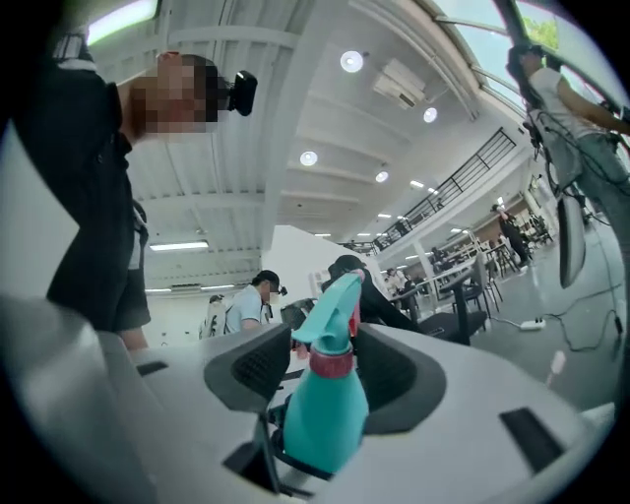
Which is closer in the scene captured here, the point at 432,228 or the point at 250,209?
the point at 250,209

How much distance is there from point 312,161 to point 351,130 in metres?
1.763

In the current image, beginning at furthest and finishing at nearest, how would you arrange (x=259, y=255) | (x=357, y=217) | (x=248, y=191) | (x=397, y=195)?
(x=357, y=217)
(x=397, y=195)
(x=259, y=255)
(x=248, y=191)

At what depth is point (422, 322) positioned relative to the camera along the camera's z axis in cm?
99.0

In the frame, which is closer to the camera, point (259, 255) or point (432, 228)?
point (259, 255)

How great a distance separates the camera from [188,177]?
1405mm

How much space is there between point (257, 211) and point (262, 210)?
0.084 metres

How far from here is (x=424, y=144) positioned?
4.161 m

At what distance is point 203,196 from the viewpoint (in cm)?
169.8

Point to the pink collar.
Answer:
[333,362]

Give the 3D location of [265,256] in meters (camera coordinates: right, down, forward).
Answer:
(-1.273, 0.103, 3.332)

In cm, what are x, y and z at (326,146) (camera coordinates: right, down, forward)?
(20.3, -358.2, 442.9)

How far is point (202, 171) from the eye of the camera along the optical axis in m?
1.420

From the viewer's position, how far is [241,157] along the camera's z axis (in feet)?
4.745

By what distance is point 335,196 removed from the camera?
676.8cm

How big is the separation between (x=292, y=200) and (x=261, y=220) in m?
4.141

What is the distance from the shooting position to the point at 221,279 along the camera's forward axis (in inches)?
171.60

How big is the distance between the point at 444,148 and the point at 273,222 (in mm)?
6122
